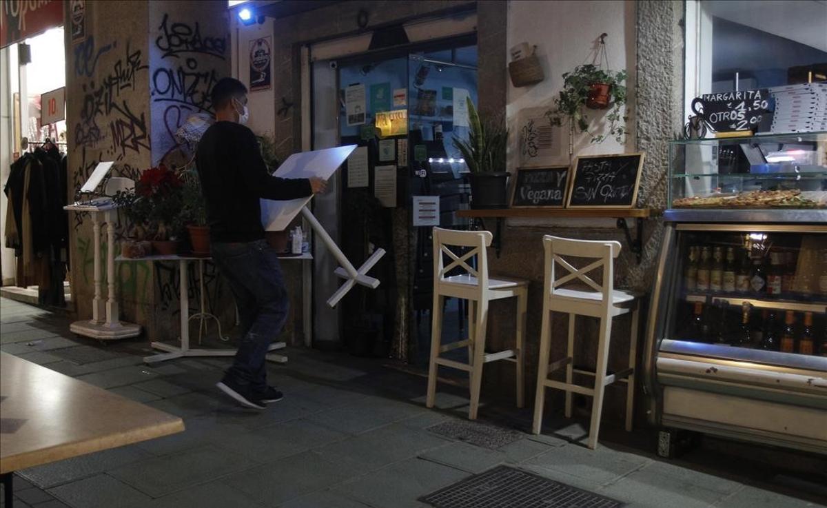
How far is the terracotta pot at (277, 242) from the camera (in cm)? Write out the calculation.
Opposite edges: (266, 239), (289, 239)
Real span ~ 13.8 cm
Span in the image = 289 - 266 = 23 px
Focal length ~ 750 px
Depth = focal length * real span / span in the image = 750 * 13.8 / 23 = 450.0 cm
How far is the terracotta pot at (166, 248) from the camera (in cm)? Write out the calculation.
Opposite edges: (153, 247), (177, 247)
Real span ~ 18.0 cm
Span in the image = 177 - 153 = 24 px
Depth = focal length * real span / span in the image = 750 * 18.0 / 24 = 562.5 cm
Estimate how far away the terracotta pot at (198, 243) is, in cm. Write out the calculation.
Opposite edges: (197, 225), (201, 256)
Real span ~ 22.6 cm
Span in the image = sqrt((201 - 197)**2 + (256 - 225)**2) = 31 px
Depth = focal length * real span / span in the image = 750 * 22.6 / 31 = 546.8 cm
